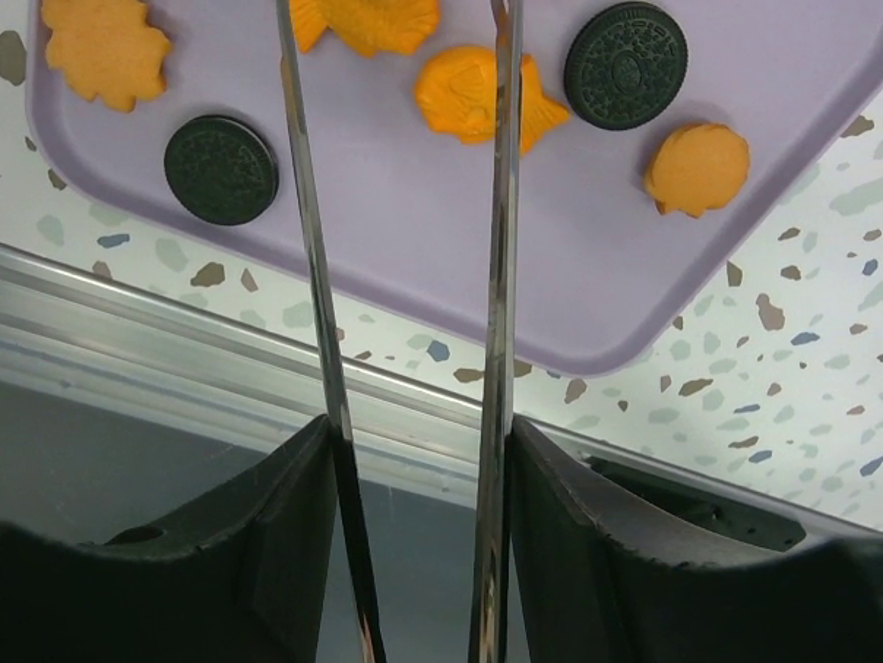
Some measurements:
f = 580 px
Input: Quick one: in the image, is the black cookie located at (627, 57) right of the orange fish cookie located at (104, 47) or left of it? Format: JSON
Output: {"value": "right"}
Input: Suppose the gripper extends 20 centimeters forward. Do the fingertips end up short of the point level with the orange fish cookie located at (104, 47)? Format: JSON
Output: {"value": false}
